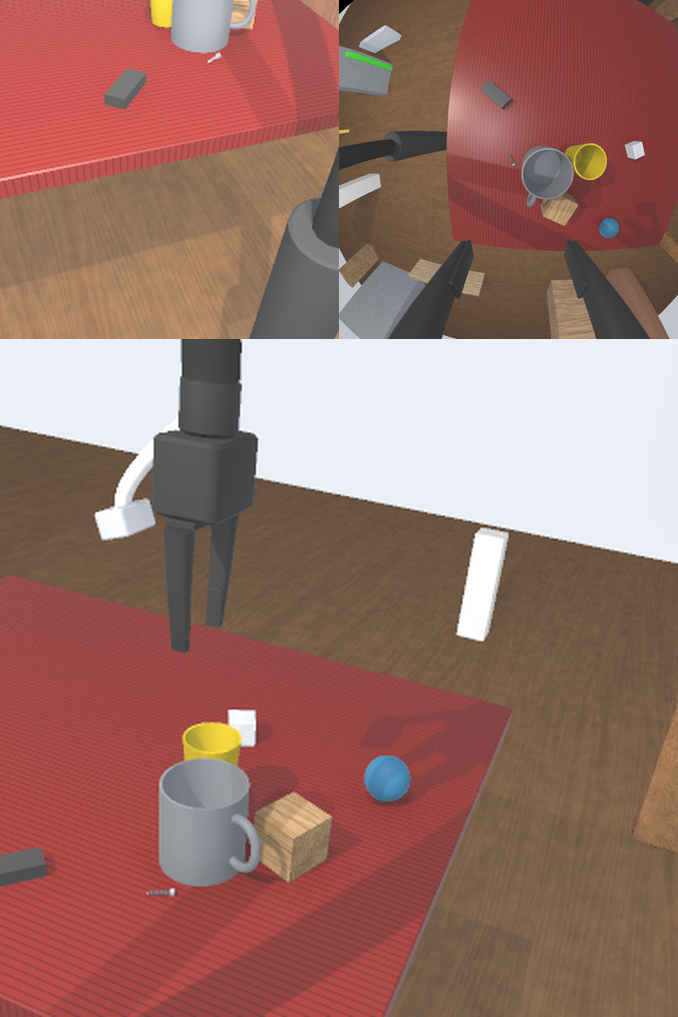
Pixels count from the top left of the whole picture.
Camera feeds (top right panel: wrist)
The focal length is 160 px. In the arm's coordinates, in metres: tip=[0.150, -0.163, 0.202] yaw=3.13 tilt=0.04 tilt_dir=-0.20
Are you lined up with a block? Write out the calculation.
Block: pixel (495, 94)
Where the gripper would land: (523, 178)
Error right in the image ≈ -0.059 m
Error up in the image ≈ 0.171 m
Image right, in the arm's axes = (cos(yaw), sin(yaw)) = (cos(3.13), sin(3.13)) = (-1.000, 0.012)
Image up, in the arm's axes = (-sin(yaw), cos(yaw)) = (-0.012, -1.000)
Move = error right * image right + error up * image up = -0.059 * (-1.000, 0.012) + 0.171 * (-0.012, -1.000) = (0.057, -0.172) m
Goal = tip + move = (0.150, -0.163) + (0.057, -0.172) = (0.207, -0.335) m
Length of the move = sqrt(0.057^2 + (-0.172)^2) = 0.181 m
Lined up (within 0.02 m)? 0.181 >= 0.02, so no
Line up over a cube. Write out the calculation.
Cube: pixel (559, 208)
Where the gripper would land: (523, 178)
Error right in the image ≈ 0.078 m
Error up in the image ≈ -0.074 m
Image right, in the arm's axes = (cos(yaw), sin(yaw)) = (cos(3.13), sin(3.13)) = (-1.000, 0.012)
Image up, in the arm's axes = (-sin(yaw), cos(yaw)) = (-0.012, -1.000)
Move = error right * image right + error up * image up = 0.078 * (-1.000, 0.012) + (-0.074) * (-0.012, -1.000) = (-0.077, 0.075) m
Goal = tip + move = (0.150, -0.163) + (-0.077, 0.075) = (0.073, -0.088) m
Length of the move = sqrt((-0.077)^2 + 0.075^2) = 0.107 m
Lined up before the move (within 0.02 m)? 0.107 >= 0.02, so no
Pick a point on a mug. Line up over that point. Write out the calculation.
Mug: pixel (546, 173)
Where the gripper would land: (523, 178)
Error right in the image ≈ 0.053 m
Error up in the image ≈ -0.011 m (measured parallel to the ground, though from here the point appears above the landing spot)
Image right, in the arm's axes = (cos(yaw), sin(yaw)) = (cos(3.13), sin(3.13)) = (-1.000, 0.012)
Image up, in the arm's axes = (-sin(yaw), cos(yaw)) = (-0.012, -1.000)
Move = error right * image right + error up * image up = 0.053 * (-1.000, 0.012) + (-0.011) * (-0.012, -1.000) = (-0.053, 0.012) m
Goal = tip + move = (0.150, -0.163) + (-0.053, 0.012) = (0.097, -0.151) m
Length of the move = sqrt((-0.053)^2 + 0.012^2) = 0.054 m
Lined up before the move (within 0.02 m)? 0.054 >= 0.02, so no
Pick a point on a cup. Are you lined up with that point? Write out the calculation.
Cup: pixel (587, 160)
Where the gripper would land: (523, 178)
Error right in the image ≈ 0.140 m
Error up in the image ≈ 0.028 m
Image right, in the arm's axes = (cos(yaw), sin(yaw)) = (cos(3.13), sin(3.13)) = (-1.000, 0.012)
Image up, in the arm's axes = (-sin(yaw), cos(yaw)) = (-0.012, -1.000)
Move = error right * image right + error up * image up = 0.140 * (-1.000, 0.012) + 0.028 * (-0.012, -1.000) = (-0.140, -0.026) m
Goal = tip + move = (0.150, -0.163) + (-0.140, -0.026) = (0.010, -0.189) m
Length of the move = sqrt((-0.140)^2 + (-0.026)^2) = 0.142 m
Lined up (within 0.02 m)? 0.142 >= 0.02, so no
